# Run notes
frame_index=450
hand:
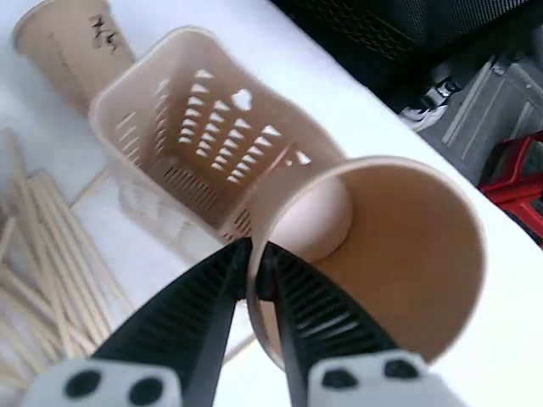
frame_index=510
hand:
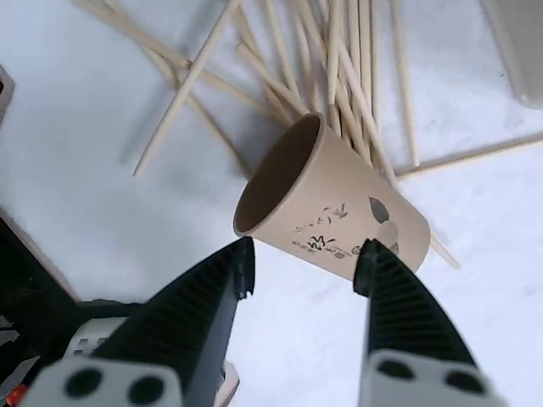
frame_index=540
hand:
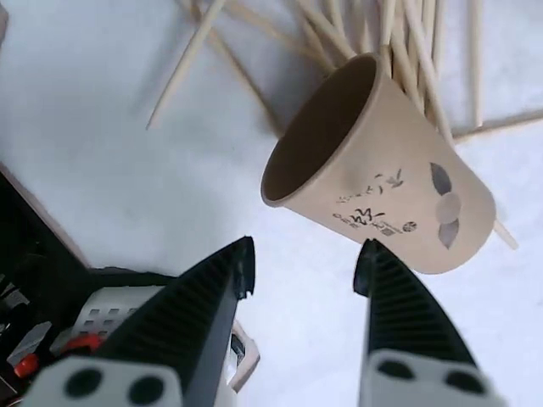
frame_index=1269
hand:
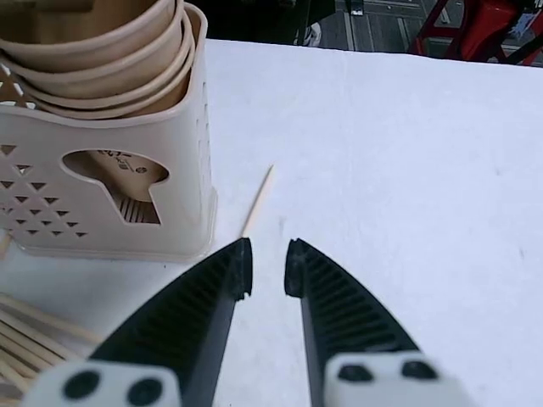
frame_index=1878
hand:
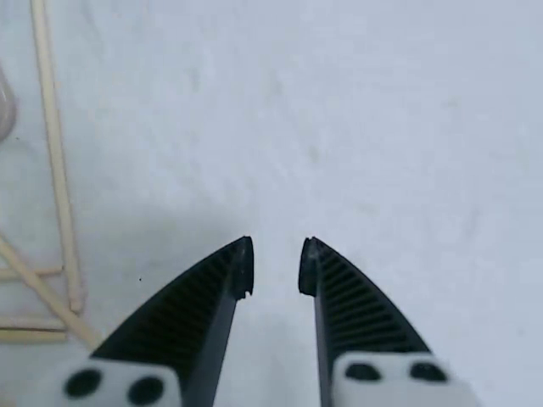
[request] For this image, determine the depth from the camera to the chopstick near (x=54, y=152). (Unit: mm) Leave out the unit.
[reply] 188
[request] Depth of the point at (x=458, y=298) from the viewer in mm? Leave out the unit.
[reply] 172
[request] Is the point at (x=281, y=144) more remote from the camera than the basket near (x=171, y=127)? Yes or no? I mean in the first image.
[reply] no
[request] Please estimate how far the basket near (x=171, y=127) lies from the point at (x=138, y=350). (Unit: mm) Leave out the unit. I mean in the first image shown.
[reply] 194
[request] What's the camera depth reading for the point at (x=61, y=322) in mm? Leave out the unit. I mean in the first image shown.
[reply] 268
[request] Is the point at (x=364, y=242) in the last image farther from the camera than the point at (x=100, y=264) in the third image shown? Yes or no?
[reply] no
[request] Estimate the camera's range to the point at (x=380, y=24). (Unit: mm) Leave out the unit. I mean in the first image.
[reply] 520
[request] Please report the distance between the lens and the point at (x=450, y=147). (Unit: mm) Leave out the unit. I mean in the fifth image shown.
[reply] 172
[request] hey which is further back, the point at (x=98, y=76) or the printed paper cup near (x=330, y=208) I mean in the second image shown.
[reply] point at (x=98, y=76)
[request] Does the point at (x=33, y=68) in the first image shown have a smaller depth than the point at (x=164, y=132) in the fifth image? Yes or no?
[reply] no
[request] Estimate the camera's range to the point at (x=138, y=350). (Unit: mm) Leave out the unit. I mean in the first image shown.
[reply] 83
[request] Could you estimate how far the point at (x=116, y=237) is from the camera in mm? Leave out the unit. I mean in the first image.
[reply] 296
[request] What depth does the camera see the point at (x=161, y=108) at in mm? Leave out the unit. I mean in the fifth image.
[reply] 184
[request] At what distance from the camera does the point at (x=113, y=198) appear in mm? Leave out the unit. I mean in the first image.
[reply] 302
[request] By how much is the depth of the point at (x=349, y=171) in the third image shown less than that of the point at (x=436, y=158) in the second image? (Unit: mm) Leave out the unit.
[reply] 117
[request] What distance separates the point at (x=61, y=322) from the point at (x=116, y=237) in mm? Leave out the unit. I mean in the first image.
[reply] 68
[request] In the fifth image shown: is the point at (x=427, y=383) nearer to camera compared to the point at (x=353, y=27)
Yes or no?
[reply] yes
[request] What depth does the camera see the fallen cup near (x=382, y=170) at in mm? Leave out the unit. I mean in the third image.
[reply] 134
